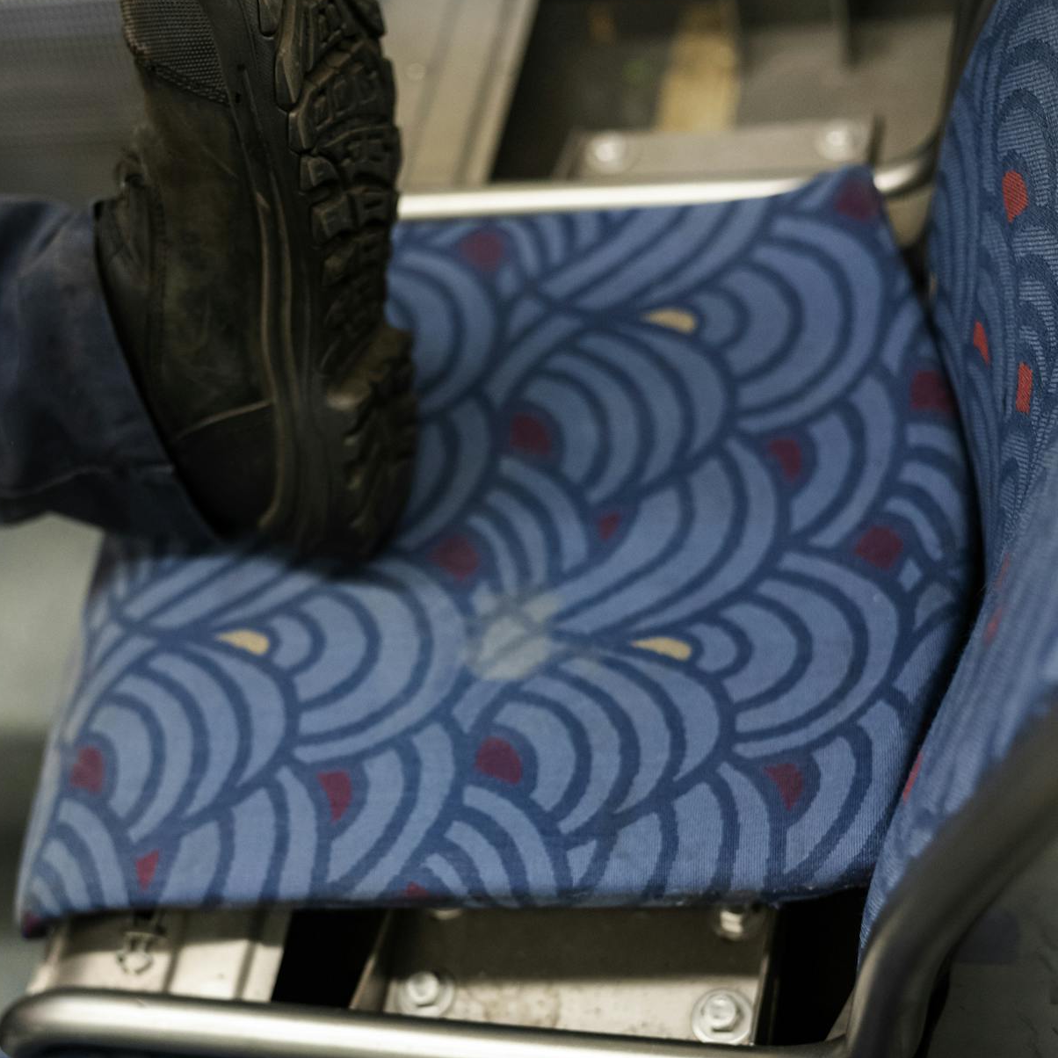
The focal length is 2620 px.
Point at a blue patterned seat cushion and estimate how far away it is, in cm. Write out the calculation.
Location: (561, 596)
Endpoints: (21, 905), (942, 373)
Apparent span = √((942 - 21)² + (905 - 373)²) = 1064 px
True span ≈ 48.0 cm
Depth = focal length × true span / apparent span = 2620 × 48.0 / 1064 = 118.2 cm
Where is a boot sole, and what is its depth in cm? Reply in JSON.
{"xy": [310, 188], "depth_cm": 107.5}
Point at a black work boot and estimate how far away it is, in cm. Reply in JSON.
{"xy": [260, 208], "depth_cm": 109.0}
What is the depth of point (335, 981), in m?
1.24
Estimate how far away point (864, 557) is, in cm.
115.7
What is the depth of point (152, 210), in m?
1.13
